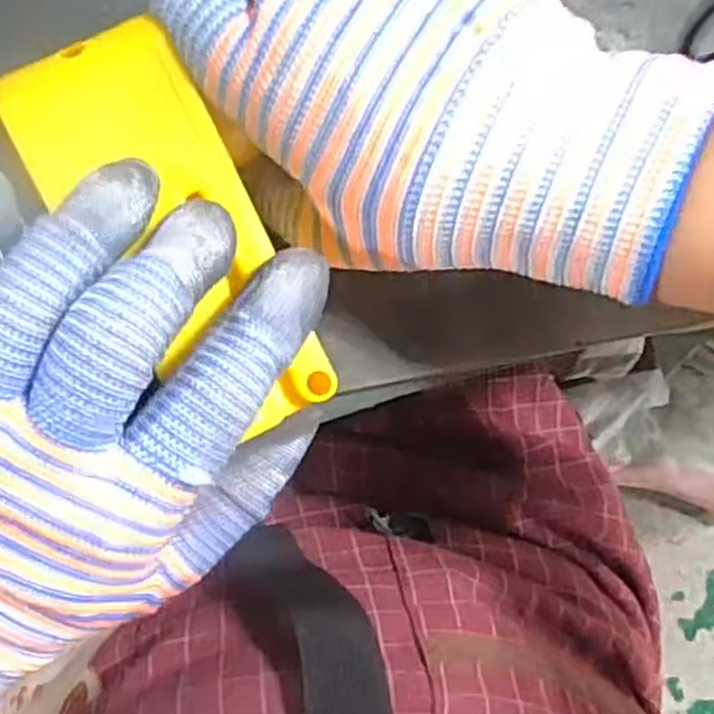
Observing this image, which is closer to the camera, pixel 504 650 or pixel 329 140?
pixel 329 140

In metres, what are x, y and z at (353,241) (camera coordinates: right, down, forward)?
(-0.002, -0.031, 0.210)

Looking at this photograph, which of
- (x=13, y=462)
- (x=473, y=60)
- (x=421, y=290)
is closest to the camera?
(x=13, y=462)

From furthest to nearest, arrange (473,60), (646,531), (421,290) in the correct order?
(646,531) > (421,290) > (473,60)

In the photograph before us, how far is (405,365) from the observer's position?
25.9 centimetres

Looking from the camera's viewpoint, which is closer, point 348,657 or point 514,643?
point 348,657

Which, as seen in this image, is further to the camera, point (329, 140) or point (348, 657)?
point (348, 657)

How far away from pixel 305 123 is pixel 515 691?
0.732 ft

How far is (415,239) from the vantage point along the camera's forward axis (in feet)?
0.67

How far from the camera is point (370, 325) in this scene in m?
0.26

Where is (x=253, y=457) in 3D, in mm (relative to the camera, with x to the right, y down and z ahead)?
(-29, 28, 207)

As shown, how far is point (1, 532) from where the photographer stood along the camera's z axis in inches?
6.73

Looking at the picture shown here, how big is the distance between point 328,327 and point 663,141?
112 millimetres

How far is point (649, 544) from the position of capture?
1128 millimetres

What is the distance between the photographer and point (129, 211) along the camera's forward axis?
177 mm

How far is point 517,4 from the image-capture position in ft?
0.62

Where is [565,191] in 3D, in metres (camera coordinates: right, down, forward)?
(0.047, -0.038, 0.187)

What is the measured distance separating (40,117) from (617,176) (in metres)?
0.14

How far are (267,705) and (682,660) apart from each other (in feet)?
3.42

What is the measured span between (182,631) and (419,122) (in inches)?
8.71

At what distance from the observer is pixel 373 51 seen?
0.18 meters

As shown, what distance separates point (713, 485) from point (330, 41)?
1.00 m

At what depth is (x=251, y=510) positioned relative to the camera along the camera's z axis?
0.21 meters
